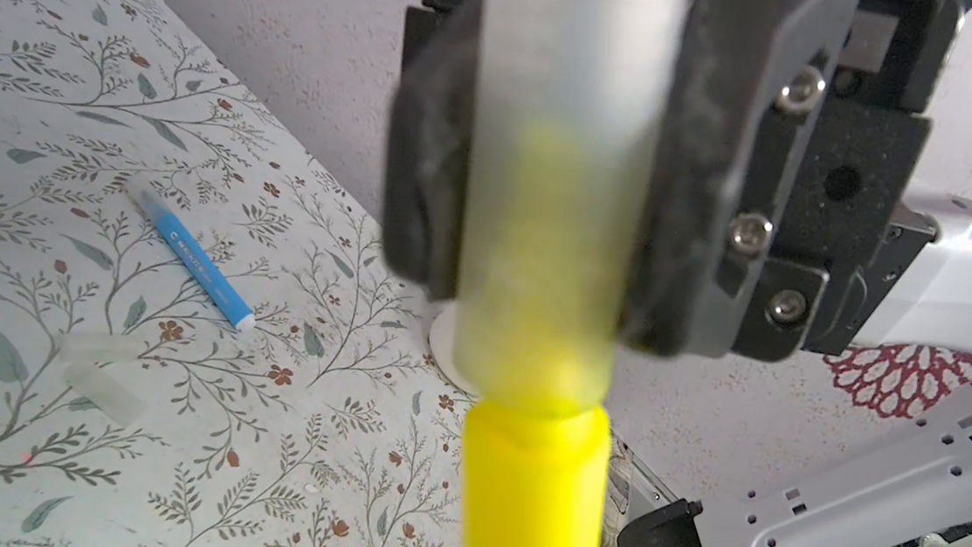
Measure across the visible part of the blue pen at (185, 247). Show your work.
Physical size ≈ 12.5 cm
Opposite edges: (136, 185), (251, 329)
Size in pixels = √((251 − 136)² + (329 − 185)²) = 184 px
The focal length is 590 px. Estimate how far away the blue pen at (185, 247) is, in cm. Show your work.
Distance from the camera = focal length × physical size / size in pixels = 590 × 12.5 / 184 = 40.1 cm
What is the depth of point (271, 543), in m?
0.343
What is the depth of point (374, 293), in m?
0.550
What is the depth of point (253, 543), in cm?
33.6
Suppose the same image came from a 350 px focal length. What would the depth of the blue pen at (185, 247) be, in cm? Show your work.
Distance from the camera = focal length × physical size / size in pixels = 350 × 12.5 / 184 = 23.8 cm
